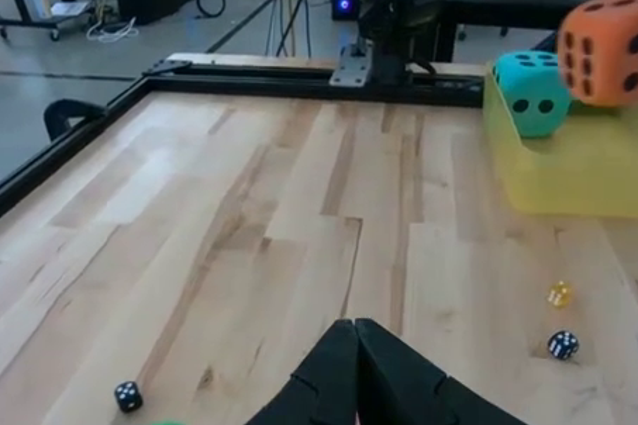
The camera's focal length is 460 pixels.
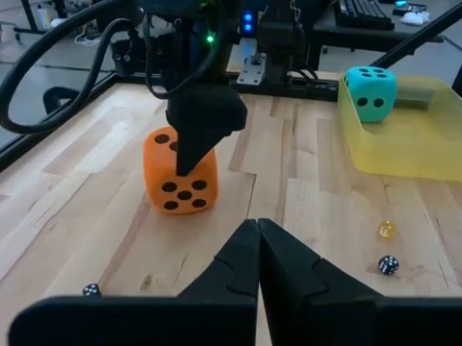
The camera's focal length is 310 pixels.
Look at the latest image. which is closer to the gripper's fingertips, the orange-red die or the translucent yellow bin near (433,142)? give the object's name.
The orange-red die.

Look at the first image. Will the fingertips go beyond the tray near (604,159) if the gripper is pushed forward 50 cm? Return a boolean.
True

